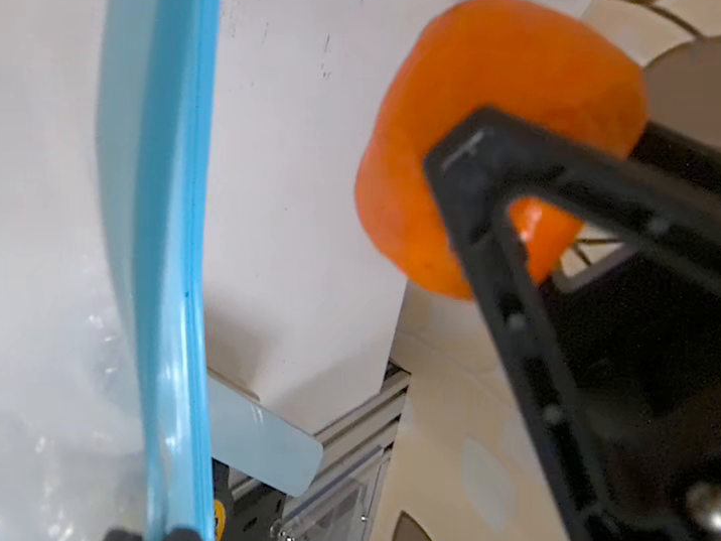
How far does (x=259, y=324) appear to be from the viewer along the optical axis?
43.7 centimetres

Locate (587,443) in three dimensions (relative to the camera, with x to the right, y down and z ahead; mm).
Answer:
(36, 27, 137)

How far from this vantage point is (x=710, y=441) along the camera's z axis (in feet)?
0.440

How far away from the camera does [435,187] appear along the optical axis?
5.15 inches

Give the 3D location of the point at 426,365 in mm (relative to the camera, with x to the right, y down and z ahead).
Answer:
(53, 81, 706)

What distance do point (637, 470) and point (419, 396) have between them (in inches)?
23.03

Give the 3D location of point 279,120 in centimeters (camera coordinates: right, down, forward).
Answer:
(-4.6, -8.0, 38.0)

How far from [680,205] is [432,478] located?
2.076 feet

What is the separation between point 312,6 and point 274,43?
0.115 feet

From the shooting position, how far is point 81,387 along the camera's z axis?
1.027 ft

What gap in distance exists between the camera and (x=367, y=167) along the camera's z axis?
0.472ft

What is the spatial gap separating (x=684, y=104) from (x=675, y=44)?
0.135ft

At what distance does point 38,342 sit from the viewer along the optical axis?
27.8 cm

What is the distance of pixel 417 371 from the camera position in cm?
71.4

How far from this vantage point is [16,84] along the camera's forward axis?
8.82 inches

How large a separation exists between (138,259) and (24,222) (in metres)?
0.208

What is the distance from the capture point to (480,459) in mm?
699
